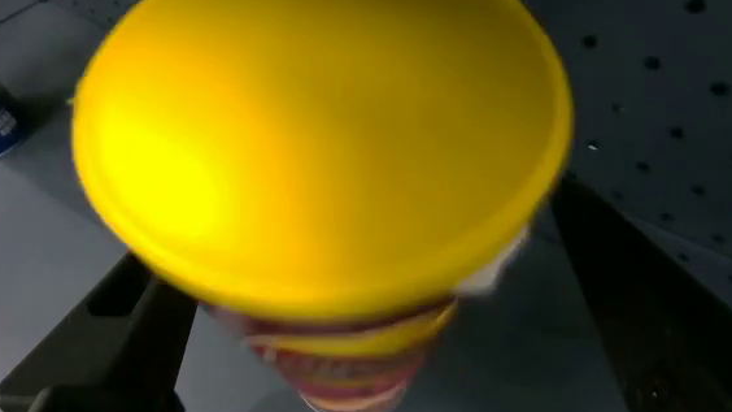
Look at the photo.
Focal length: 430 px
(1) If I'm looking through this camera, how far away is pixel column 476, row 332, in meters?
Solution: I'd estimate 0.256 m.
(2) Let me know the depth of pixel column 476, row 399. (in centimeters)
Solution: I'd say 23.5 cm.
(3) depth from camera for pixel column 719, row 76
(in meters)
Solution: I'd say 0.178 m.
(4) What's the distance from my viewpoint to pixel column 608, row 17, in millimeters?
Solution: Around 184 mm.
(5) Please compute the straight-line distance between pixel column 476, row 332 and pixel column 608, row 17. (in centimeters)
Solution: About 17.4 cm, straight-line.
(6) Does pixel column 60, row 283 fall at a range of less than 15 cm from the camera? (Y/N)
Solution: N
